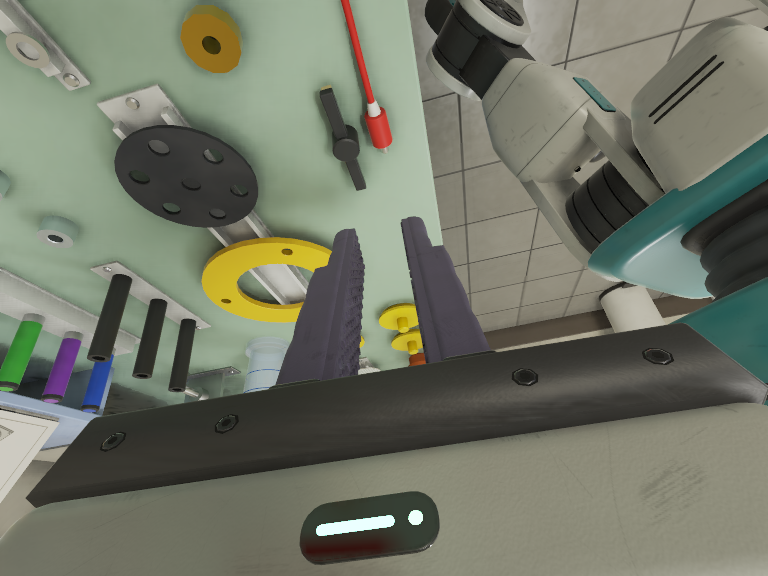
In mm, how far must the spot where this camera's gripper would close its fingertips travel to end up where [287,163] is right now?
115

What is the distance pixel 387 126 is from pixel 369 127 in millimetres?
12

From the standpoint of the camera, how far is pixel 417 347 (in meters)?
0.54

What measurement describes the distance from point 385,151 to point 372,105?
35mm

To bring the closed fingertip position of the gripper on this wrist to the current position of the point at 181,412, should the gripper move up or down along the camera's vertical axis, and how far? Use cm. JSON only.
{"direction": "down", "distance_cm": 5.1}

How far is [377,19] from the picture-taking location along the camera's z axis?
0.661 ft

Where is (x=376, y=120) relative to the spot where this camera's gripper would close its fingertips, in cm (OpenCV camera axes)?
(-0.4, -8.0, 2.9)

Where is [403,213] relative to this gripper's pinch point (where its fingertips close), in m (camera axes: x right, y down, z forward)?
(0.018, -0.041, 0.123)

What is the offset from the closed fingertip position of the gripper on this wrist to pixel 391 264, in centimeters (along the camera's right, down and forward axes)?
(0.9, 0.0, 18.6)

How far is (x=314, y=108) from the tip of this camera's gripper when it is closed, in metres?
0.10

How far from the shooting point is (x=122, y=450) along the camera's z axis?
2.92 inches

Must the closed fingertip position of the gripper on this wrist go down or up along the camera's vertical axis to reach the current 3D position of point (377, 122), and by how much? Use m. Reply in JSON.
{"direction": "up", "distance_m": 0.079}

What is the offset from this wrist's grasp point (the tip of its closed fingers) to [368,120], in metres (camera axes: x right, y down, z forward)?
(-0.009, -0.081, 0.031)

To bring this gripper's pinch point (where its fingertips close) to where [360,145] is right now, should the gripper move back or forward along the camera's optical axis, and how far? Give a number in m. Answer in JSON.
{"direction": "forward", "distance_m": 0.060}

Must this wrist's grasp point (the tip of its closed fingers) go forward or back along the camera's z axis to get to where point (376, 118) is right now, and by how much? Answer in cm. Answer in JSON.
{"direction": "forward", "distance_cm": 2.9}

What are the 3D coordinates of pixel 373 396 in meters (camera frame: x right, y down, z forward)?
(-0.002, 0.021, 0.074)

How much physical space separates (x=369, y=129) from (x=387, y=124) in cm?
1.2

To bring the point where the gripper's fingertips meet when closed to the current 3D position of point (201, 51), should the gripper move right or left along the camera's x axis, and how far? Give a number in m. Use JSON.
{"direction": "left", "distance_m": 0.091}

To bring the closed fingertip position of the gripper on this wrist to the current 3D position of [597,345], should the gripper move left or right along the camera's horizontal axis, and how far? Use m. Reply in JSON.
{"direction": "right", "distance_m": 0.043}

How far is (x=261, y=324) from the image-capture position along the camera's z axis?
1.541 ft
